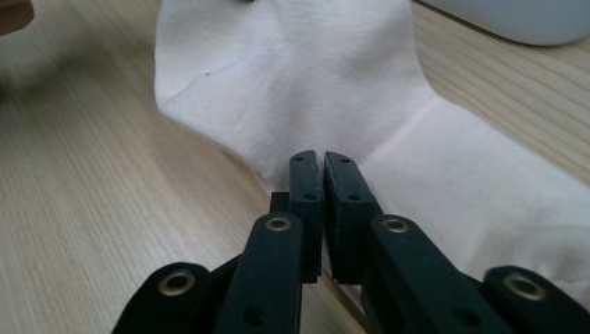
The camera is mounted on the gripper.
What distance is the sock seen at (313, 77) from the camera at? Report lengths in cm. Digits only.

9.6

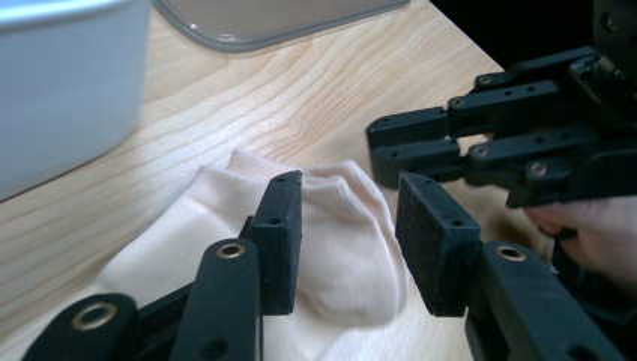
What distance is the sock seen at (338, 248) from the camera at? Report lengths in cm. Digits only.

11.1

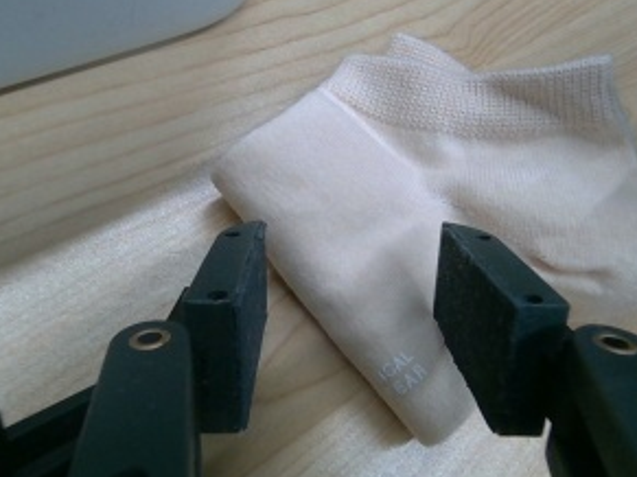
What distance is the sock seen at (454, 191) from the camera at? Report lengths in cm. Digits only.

11.8

